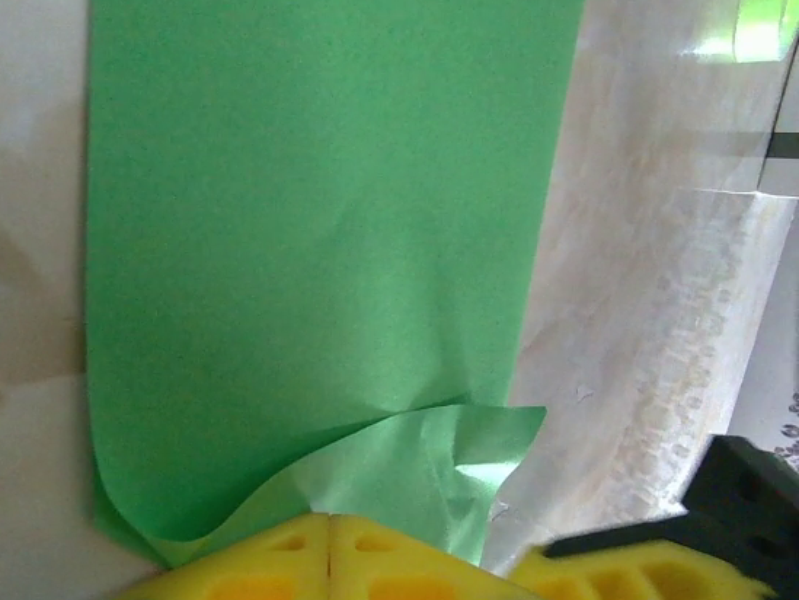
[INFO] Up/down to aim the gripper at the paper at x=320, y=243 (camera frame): up
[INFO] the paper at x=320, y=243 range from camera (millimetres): 76
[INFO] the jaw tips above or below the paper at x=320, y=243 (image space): below
